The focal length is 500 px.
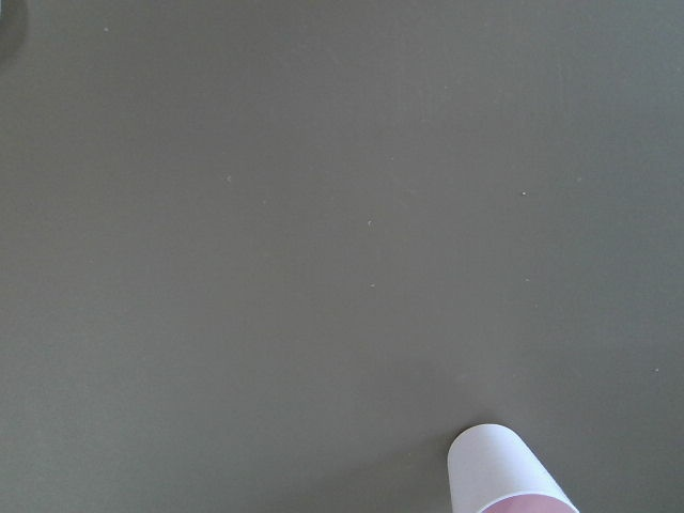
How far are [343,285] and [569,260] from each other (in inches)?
5.97

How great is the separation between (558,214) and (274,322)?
20.2cm

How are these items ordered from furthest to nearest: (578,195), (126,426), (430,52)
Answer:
1. (126,426)
2. (578,195)
3. (430,52)

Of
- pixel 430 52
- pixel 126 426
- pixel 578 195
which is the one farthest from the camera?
pixel 126 426

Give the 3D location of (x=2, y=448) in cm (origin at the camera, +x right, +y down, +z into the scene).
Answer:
(-25.1, 14.0, 36.5)

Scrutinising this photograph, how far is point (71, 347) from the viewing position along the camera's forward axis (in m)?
0.345

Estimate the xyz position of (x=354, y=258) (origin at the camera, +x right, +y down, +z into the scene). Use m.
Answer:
(0.008, -0.001, 0.330)

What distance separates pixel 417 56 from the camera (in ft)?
0.979

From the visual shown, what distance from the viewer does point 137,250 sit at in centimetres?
32.7

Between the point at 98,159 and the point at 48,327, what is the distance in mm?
123

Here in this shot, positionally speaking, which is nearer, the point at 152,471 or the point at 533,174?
the point at 533,174

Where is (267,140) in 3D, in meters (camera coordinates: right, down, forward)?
(-0.047, -0.074, 0.310)

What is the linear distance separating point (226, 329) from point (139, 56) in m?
0.181

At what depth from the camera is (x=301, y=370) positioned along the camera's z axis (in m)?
0.351

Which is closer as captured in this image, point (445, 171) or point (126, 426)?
point (445, 171)

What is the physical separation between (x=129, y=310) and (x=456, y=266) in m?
0.223

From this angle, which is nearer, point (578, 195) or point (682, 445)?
point (578, 195)

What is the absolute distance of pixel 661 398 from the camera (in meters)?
0.360

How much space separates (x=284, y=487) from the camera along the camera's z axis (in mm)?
377

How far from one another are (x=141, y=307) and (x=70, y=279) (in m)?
0.050

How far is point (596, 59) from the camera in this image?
11.81 inches

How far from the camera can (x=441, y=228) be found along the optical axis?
326mm

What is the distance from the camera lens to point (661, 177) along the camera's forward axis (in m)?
0.319
